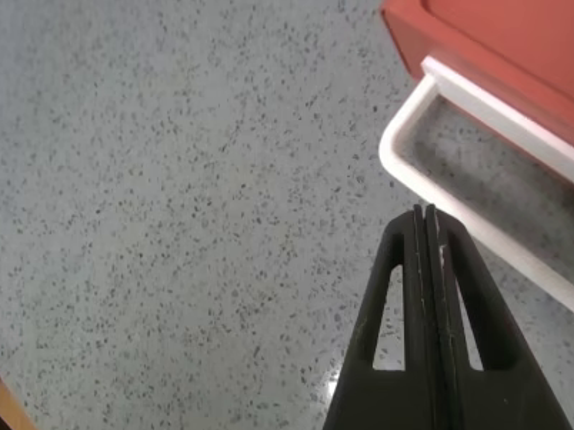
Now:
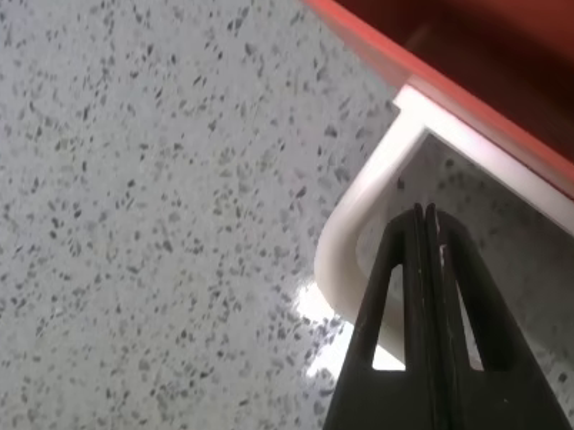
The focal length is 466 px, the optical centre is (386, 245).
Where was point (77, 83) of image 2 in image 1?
[222, 133]
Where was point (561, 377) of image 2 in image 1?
hidden
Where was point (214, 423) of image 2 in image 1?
[273, 329]
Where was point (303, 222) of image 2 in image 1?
[337, 205]
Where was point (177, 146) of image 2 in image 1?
[272, 165]
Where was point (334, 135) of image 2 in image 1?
[357, 158]
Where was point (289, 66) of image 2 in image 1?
[336, 124]
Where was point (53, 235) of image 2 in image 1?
[193, 215]
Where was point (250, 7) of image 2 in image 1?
[318, 95]
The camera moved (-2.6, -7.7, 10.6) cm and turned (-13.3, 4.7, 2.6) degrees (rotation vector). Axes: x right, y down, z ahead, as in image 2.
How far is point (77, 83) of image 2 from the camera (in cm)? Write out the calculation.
In image 1: (222, 133)
Lens distortion: small
Corrected for the turn = (222, 133) rotated by (13.3, -4.7, -2.6) degrees = (152, 13)
Parallax in x = 152 - 77 = 75 px
Pixels from centre = 152 - 386 = -234 px
Depth = (focal length · move right - pixels from centre · move ahead) / parallax = (466 · (-2.6) - (-234) · 10.6) / 75 = (-1211.6 - (-2480.4)) / 75 = 1268.8 / 75 = 16.9 cm
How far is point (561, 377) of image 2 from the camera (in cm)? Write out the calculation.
In image 1: hidden, so can't triangulate
Depth ≈ 14.8 cm
